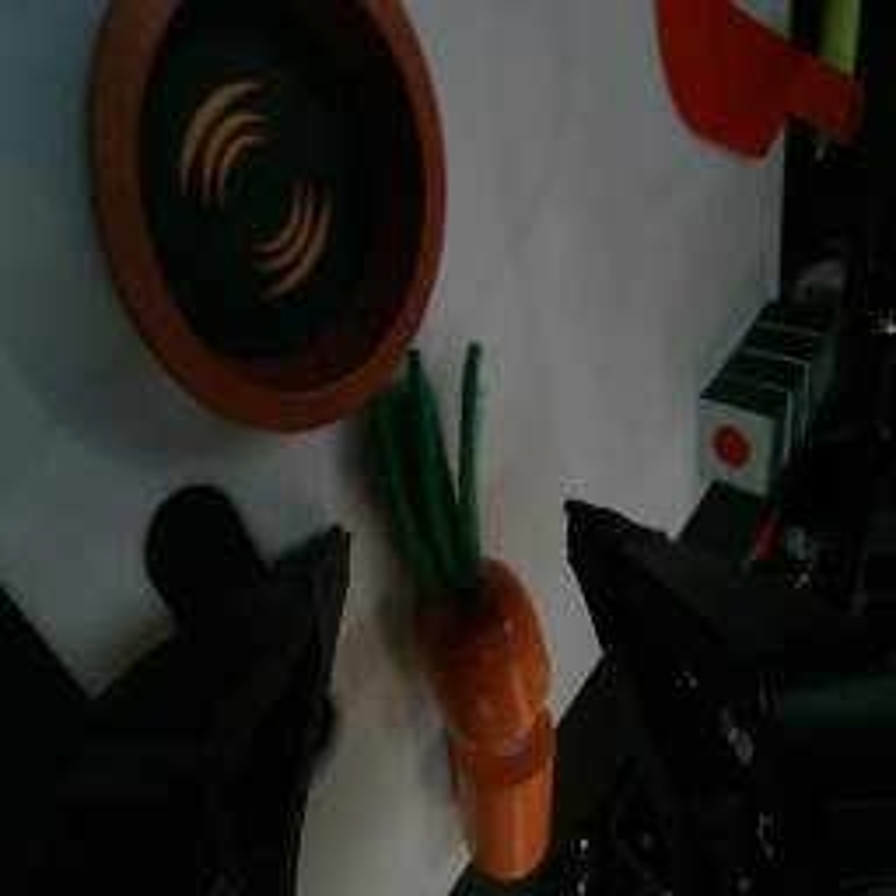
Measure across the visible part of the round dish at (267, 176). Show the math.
Physical size ~ 6.3 cm
Edge pixels: (99, 215), (442, 215)
Apparent size = 442 - 99 = 343 px
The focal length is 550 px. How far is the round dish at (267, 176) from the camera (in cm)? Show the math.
Distance from the camera = focal length * physical size / apparent size = 550 * 6.3 / 343 = 10.1 cm
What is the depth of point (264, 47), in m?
0.101
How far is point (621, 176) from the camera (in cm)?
20.7
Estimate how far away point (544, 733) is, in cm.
19.0
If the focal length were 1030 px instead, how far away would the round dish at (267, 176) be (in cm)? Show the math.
Distance from the camera = focal length * physical size / apparent size = 1030 * 6.3 / 343 = 18.9 cm
